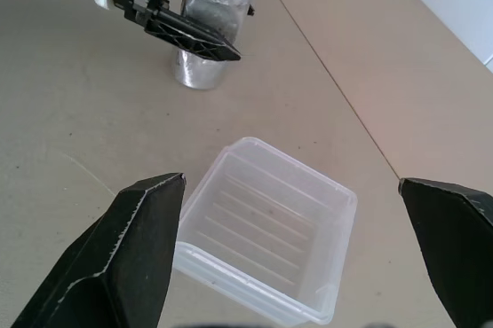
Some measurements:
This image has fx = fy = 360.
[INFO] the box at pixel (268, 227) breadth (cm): 11
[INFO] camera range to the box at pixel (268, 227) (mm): 280
